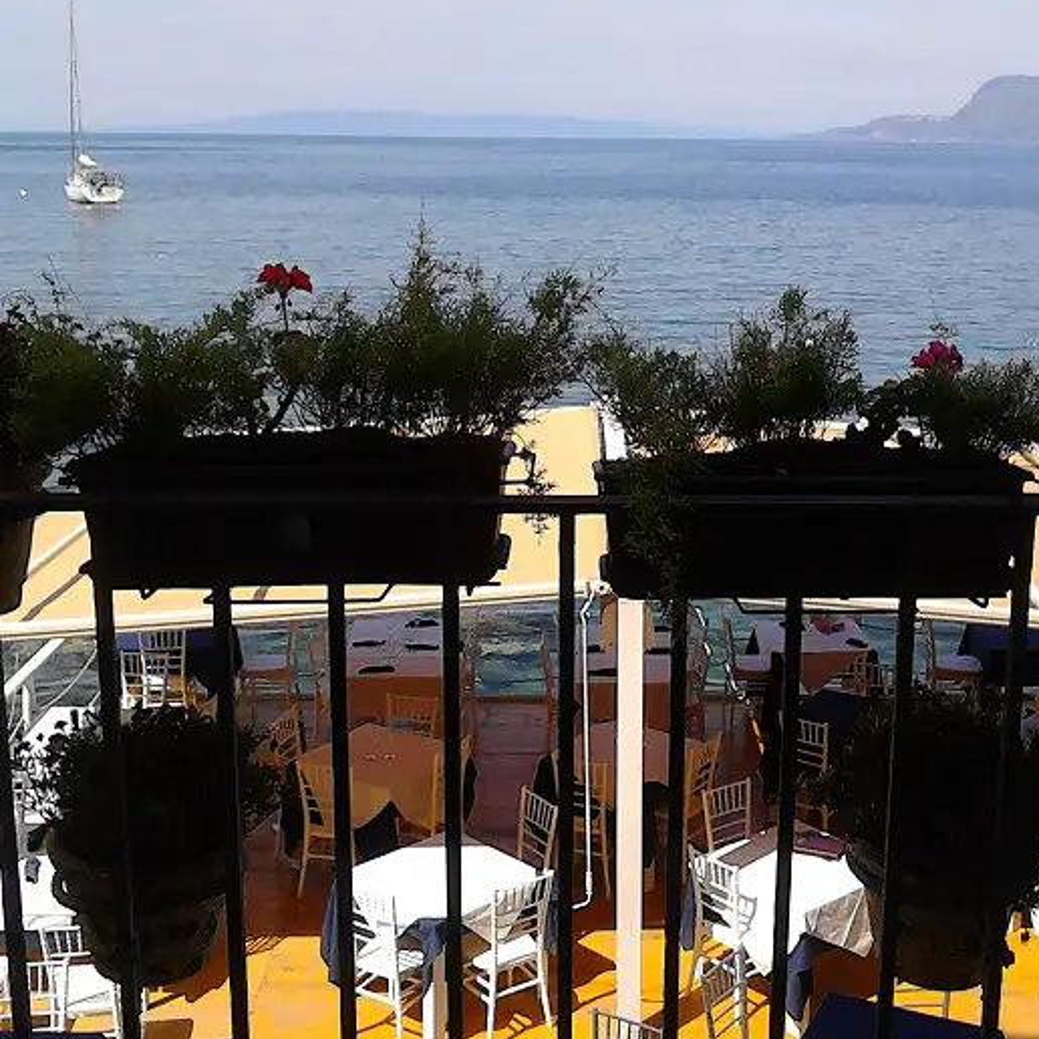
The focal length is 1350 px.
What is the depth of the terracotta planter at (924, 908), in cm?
183.1
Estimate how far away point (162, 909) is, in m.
1.82
